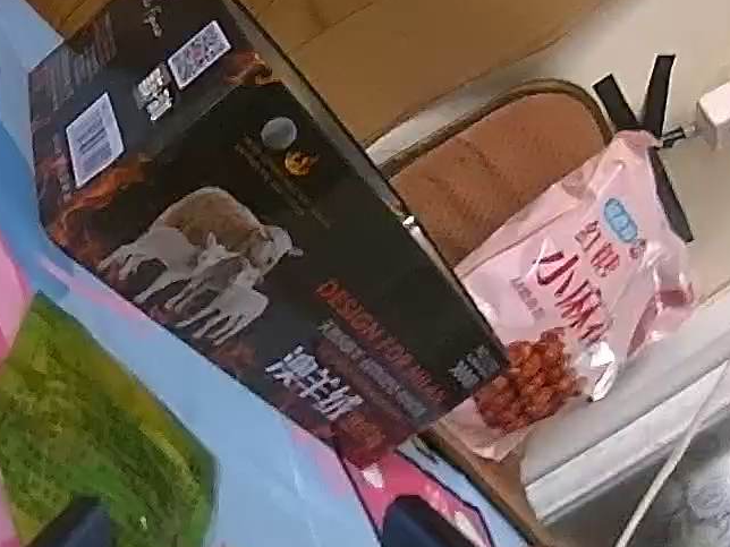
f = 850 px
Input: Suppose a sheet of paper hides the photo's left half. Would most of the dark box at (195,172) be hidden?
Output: yes
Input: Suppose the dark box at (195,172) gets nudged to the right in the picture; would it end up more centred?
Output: yes
